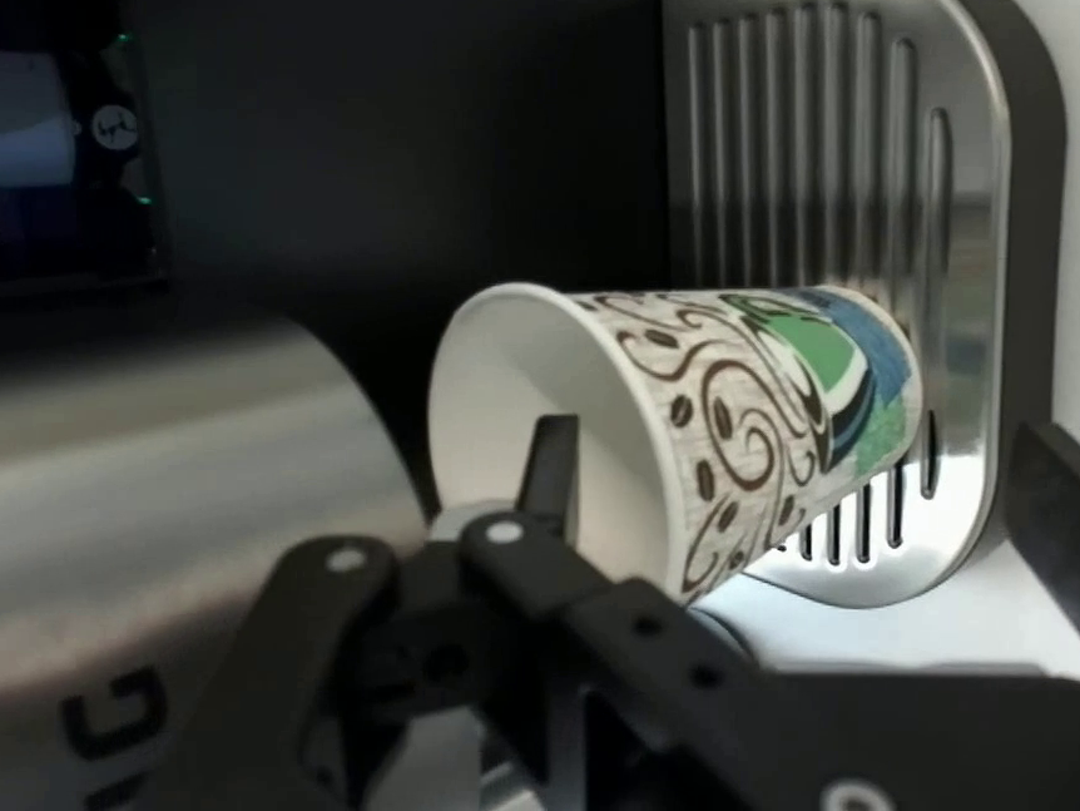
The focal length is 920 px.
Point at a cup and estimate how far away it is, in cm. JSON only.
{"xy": [743, 409], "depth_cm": 19.6}
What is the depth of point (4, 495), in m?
0.118
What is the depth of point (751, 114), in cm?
28.3
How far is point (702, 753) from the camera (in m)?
0.075
